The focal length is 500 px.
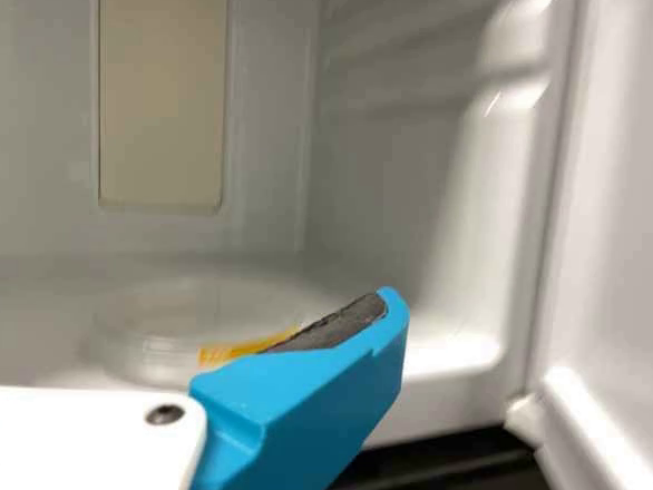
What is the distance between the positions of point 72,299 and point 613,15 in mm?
327

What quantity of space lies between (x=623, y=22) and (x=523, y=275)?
119 mm

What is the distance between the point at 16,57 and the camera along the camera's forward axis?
34.0 centimetres

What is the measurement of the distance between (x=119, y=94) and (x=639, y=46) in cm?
32.1

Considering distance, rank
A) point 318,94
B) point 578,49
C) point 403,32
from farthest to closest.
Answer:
1. point 318,94
2. point 403,32
3. point 578,49

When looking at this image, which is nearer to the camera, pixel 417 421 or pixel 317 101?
pixel 417 421

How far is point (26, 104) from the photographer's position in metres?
0.347

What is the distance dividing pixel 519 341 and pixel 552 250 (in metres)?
0.048

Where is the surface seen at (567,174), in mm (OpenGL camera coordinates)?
(113, 33, -238)

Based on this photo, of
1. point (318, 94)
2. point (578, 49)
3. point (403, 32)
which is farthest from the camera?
point (318, 94)

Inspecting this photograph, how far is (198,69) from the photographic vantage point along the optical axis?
1.241ft

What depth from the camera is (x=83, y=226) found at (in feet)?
1.227

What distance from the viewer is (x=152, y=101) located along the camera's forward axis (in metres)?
0.372

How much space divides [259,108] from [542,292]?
256mm

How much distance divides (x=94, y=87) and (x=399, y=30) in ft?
0.711

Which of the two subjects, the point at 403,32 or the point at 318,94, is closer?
the point at 403,32

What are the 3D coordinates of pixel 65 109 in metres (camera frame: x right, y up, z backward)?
(-0.185, 0.096, -0.355)

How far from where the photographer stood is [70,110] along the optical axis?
1.167ft

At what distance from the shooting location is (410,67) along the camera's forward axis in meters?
0.310

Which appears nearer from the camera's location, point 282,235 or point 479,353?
point 479,353

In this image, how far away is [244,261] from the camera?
410 millimetres

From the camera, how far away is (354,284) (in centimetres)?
36.9

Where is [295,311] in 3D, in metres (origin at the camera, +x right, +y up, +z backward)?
(-0.021, -0.044, -0.336)
